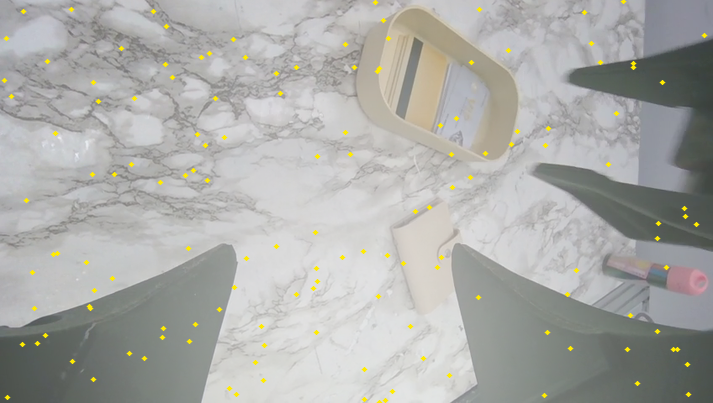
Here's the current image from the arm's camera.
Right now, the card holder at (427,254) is 24.2 cm from the gripper tips.
